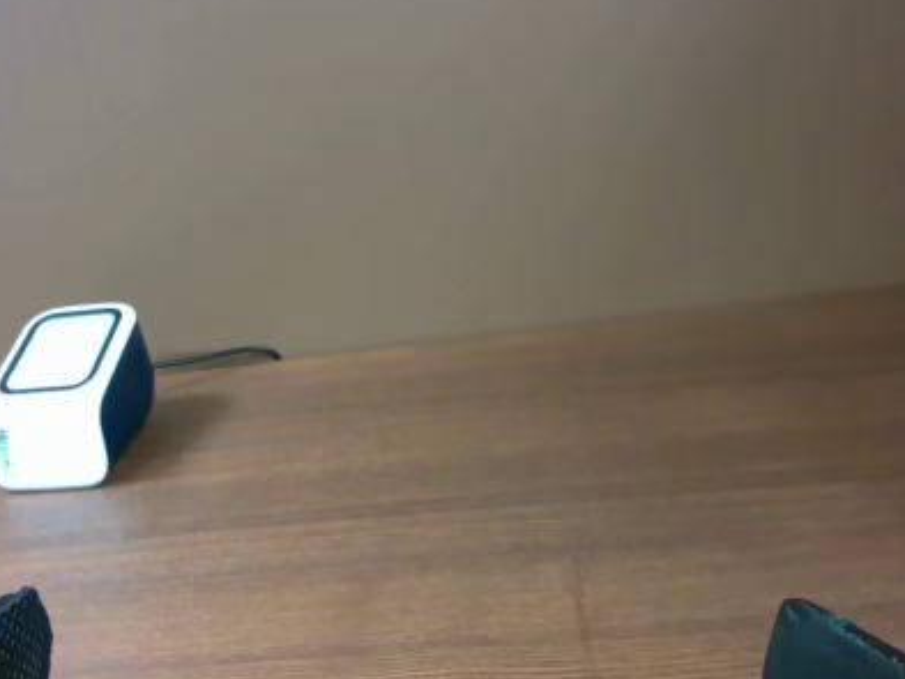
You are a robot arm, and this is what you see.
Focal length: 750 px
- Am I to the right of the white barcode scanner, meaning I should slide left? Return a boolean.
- true
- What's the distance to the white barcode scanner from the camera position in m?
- 0.481 m
